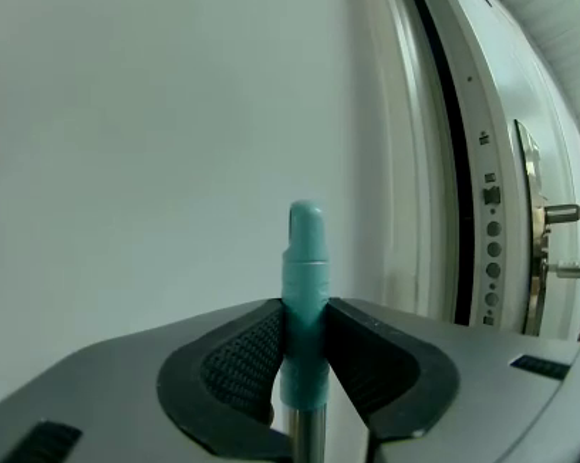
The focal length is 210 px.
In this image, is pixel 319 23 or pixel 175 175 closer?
pixel 175 175

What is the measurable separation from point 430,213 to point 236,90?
0.716 feet

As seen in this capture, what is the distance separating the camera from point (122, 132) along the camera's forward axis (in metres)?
0.142

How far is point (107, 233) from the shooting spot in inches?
5.65

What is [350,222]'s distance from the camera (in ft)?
0.636

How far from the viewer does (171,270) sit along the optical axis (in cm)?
15.7

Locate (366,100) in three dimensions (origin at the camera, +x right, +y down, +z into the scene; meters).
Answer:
(0.083, -0.143, 0.198)

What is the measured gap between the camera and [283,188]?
0.582ft

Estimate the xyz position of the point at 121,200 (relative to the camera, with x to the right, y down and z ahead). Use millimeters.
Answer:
(-133, -20, 146)

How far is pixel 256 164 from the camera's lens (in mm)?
171

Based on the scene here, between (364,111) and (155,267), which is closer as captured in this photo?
(155,267)

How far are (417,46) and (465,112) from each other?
122 mm

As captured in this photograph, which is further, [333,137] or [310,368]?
[333,137]

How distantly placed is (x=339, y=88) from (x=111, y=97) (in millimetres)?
222

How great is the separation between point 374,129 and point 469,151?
16.6 cm

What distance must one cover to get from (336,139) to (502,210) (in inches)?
9.01

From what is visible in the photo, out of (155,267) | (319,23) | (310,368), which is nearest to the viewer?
(310,368)

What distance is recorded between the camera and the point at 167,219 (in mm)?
155

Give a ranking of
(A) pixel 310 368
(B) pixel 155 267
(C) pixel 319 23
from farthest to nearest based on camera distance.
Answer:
(C) pixel 319 23, (B) pixel 155 267, (A) pixel 310 368

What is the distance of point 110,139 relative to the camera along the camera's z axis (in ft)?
0.458

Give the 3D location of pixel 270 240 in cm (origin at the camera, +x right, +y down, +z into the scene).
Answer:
(-1.6, 0.8, 17.5)

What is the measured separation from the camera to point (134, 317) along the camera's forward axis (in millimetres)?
149

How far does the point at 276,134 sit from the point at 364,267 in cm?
14.8
